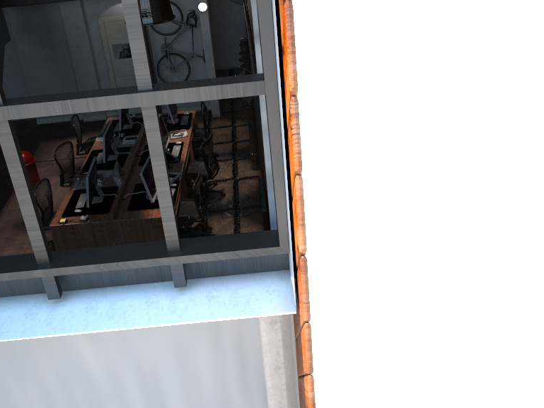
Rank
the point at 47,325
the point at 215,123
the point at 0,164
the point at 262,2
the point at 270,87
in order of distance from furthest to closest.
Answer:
the point at 215,123 → the point at 0,164 → the point at 47,325 → the point at 270,87 → the point at 262,2

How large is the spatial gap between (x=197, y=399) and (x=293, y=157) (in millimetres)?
2214

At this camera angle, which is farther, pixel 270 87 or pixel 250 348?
pixel 250 348

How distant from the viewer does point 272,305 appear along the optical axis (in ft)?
9.64

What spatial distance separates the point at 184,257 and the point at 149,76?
0.86 meters

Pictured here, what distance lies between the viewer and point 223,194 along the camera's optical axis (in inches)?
416

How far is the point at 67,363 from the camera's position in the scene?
369 centimetres

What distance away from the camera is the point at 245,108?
35.2 feet

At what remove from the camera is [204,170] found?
34.3 ft

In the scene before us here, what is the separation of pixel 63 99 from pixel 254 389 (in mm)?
2199

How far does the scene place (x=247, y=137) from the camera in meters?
12.7

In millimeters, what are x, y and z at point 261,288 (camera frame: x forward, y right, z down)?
(3058, -53, 410)

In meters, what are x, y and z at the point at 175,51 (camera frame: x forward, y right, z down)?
(13.40, -2.07, -3.28)

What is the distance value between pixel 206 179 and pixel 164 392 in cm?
753

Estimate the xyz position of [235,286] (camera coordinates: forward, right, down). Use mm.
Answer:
(3087, -182, 404)

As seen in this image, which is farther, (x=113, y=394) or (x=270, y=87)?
(x=113, y=394)

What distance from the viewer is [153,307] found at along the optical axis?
9.80 feet

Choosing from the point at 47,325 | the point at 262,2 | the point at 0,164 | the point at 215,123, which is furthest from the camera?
the point at 215,123

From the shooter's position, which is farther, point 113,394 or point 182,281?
point 113,394

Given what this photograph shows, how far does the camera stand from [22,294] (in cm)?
314

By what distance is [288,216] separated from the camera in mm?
2753

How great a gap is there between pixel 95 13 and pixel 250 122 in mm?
4900

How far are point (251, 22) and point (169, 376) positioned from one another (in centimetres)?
517
